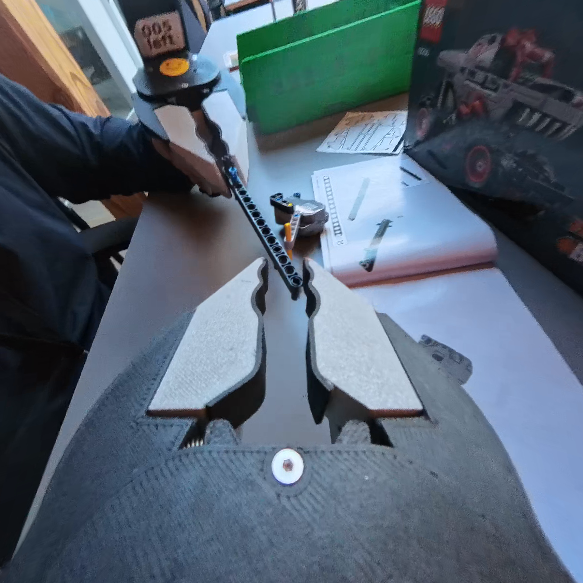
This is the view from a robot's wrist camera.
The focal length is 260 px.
Query: Which is the far one, the green bin @ (312, 75) or the yellow axle @ (288, 232)? Tell me briefly.
Result: Probably the green bin.
Query: What is the depth value of the point at (199, 191)? Answer in a sentence.
Result: The point at (199, 191) sits about 370 mm away.
Query: As seen in the photo, which lies farther from the camera: the open instruction booklet @ (407, 230) or the point at (208, 0)? Tell me briefly.
Result: The point at (208, 0), by depth.
